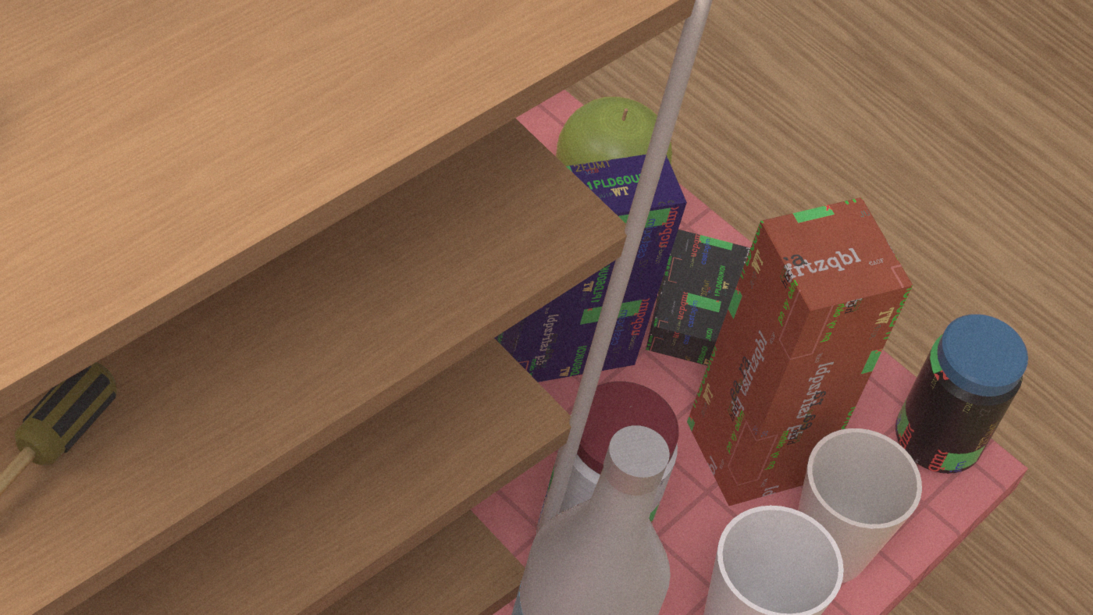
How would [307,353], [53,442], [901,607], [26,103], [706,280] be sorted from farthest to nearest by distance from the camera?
[901,607]
[706,280]
[307,353]
[53,442]
[26,103]

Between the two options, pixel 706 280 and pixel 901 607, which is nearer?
pixel 706 280

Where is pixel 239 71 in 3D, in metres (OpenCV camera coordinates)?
(-0.122, -0.094, 0.887)

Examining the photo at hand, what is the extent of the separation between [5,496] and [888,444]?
2.021 feet

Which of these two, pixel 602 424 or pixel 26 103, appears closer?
pixel 26 103

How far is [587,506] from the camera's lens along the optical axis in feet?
3.754

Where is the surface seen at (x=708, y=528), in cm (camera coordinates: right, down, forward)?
(10.4, 14.2, 142.8)

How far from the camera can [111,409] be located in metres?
0.989

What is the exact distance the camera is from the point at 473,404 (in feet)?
4.029

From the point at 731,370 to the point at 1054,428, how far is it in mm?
1128

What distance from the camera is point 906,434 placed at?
1.470 meters

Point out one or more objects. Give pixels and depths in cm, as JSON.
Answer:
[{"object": "screwdriver", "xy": [60, 419], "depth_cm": 95.7}, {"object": "box", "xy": [795, 346], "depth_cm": 129.5}]

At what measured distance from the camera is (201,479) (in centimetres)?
97.5

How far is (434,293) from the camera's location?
105.3 cm

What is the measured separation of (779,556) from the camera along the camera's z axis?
1.344m

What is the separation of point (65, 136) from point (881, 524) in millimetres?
654

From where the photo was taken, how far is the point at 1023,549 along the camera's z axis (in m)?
2.325

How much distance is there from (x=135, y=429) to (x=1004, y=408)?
2.119 ft
